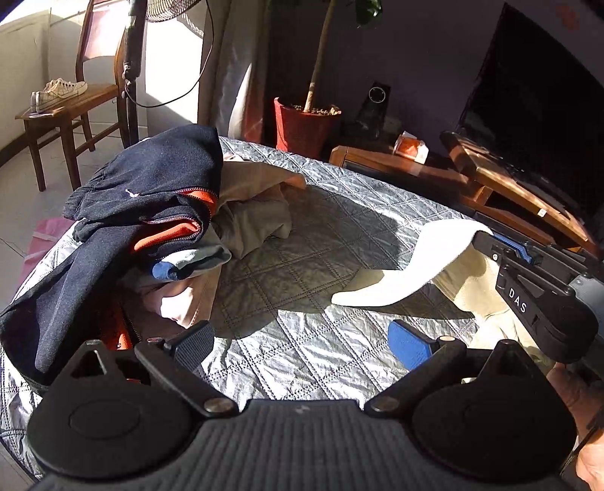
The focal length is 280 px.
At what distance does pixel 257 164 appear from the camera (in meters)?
0.37

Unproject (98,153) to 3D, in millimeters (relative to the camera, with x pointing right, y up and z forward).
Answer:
(-1094, 558, 1157)

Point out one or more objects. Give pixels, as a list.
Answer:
- cream garment [433, 257]

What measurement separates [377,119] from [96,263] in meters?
1.11

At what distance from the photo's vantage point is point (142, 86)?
2.822 ft

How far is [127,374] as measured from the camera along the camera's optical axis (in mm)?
82

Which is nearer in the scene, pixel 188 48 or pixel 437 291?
pixel 437 291

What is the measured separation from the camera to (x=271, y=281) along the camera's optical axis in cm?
33.6

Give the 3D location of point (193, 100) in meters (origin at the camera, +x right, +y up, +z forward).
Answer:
(-0.405, 0.594, 0.892)

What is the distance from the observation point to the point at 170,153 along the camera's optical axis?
0.27 m

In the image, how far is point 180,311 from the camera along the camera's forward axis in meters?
0.25

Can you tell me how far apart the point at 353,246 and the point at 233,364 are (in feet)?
0.79

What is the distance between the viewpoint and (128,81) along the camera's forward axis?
0.64m

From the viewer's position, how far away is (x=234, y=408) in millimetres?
60

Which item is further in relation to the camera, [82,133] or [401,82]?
[82,133]

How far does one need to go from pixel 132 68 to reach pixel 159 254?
80.0 centimetres

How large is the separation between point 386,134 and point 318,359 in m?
1.10

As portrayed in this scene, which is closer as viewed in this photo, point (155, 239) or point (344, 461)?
point (344, 461)
